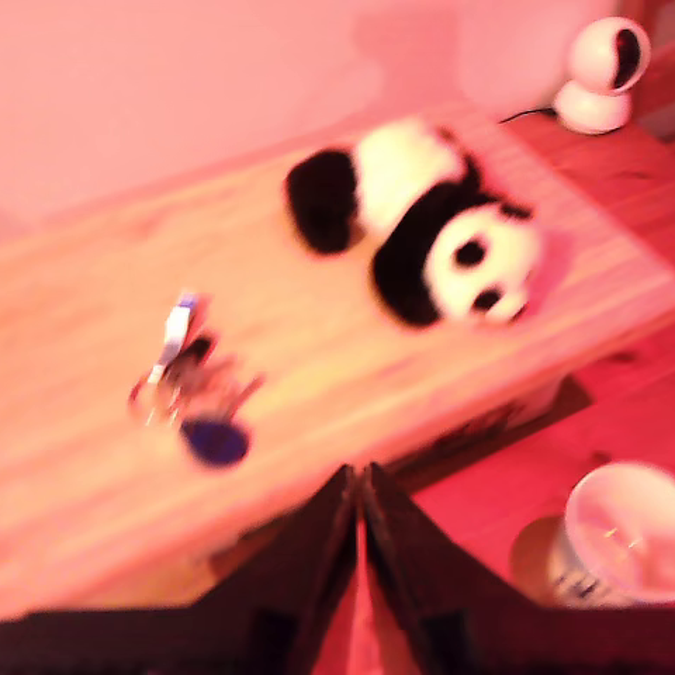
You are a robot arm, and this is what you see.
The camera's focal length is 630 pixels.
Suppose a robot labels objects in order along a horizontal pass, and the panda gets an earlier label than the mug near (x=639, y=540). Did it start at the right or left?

Left

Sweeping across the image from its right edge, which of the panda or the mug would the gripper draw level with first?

The mug

